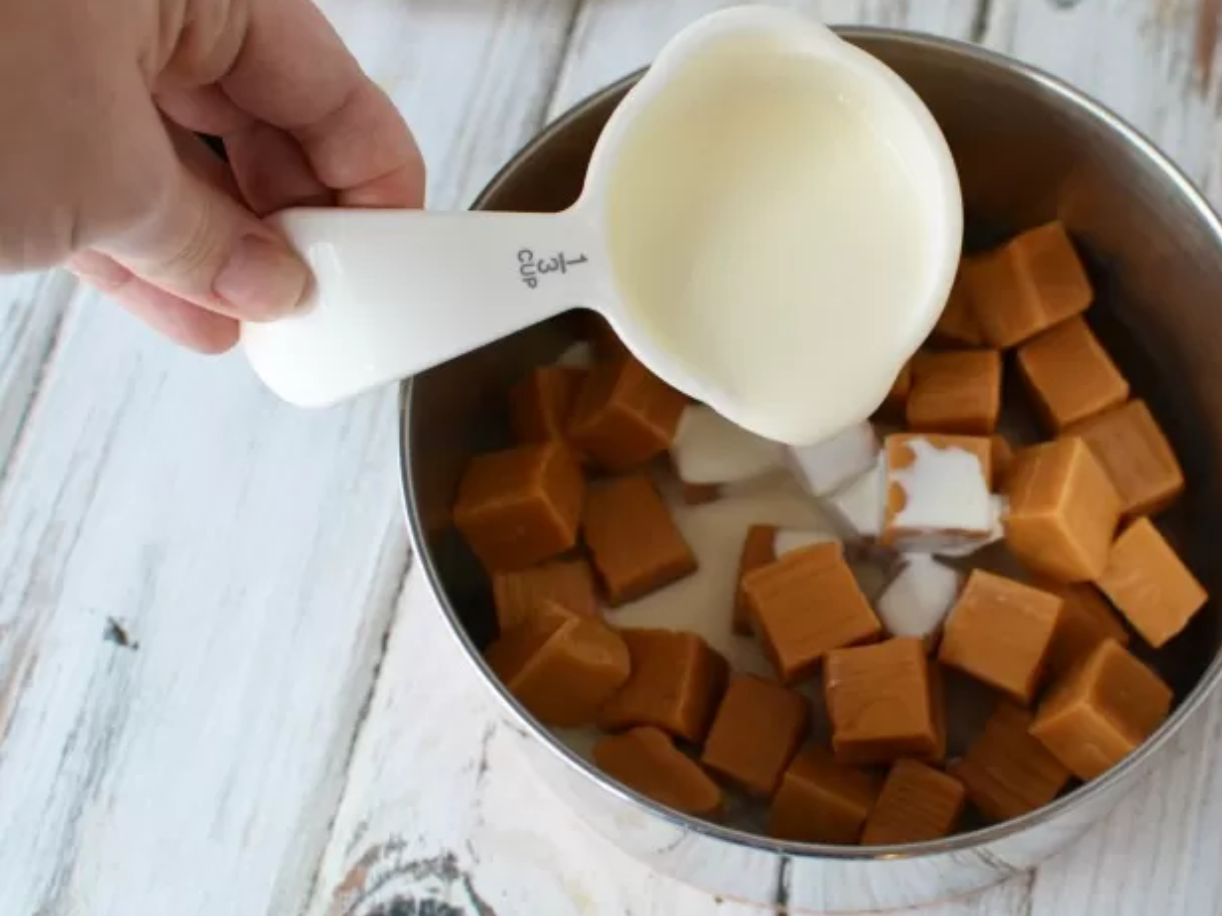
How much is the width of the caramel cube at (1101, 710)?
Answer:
About 0.7in.
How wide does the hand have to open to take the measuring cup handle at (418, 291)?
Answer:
About 1.1in.
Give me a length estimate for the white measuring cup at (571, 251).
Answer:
About 5.1in.
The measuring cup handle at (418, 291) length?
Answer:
About 2.5in.
